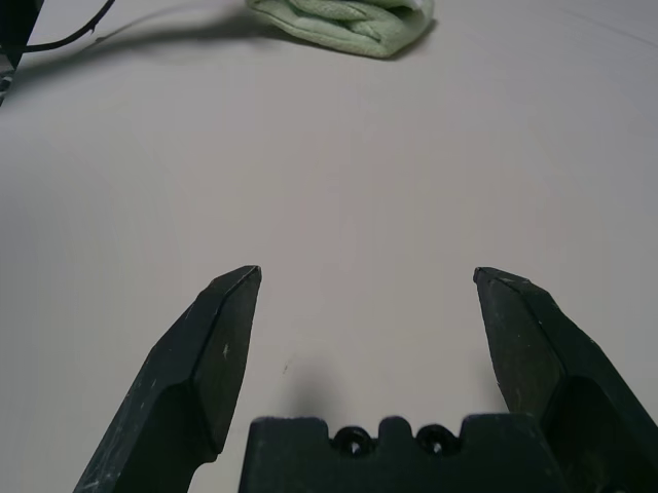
[INFO] more remote of the spot at pixel <96, 364> and the spot at pixel <177, 186>: the spot at pixel <177, 186>
[INFO] farther from lens, the spot at pixel <105, 346> or the spot at pixel <154, 403>: the spot at pixel <105, 346>
[INFO] distance the spot at pixel <172, 392> to the spot at pixel <154, 403>: 4 mm
[INFO] deeper of the spot at pixel <172, 392> and the spot at pixel <356, 40>: the spot at pixel <356, 40>
[INFO] the spot at pixel <99, 463> depth estimate: 62 mm
